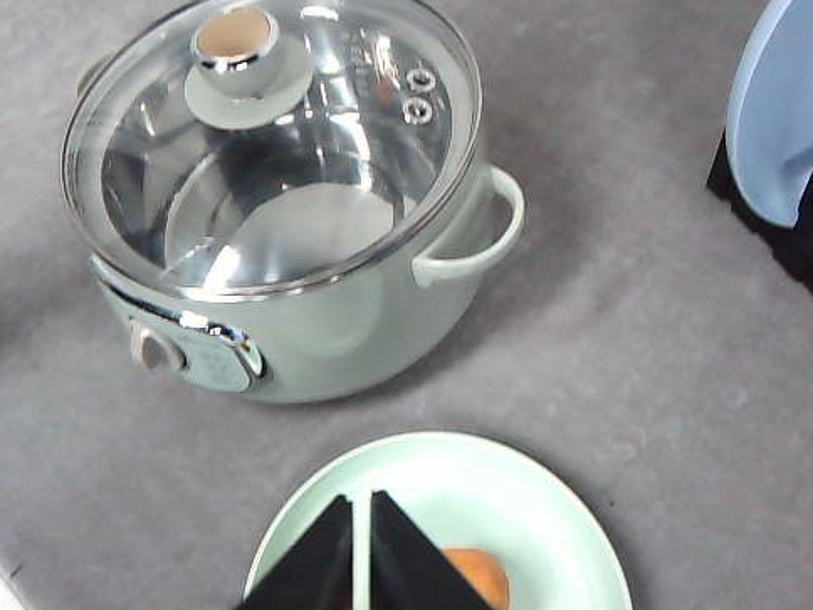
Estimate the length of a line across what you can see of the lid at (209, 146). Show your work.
Actual size ~ 24.1 cm
Edge pixels: (64, 176), (479, 93)
Size in pixels = sqrt((479 - 64)**2 + (176 - 93)**2) = 423 px
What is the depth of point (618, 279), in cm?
50.1
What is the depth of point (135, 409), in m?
0.510
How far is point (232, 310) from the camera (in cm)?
38.3
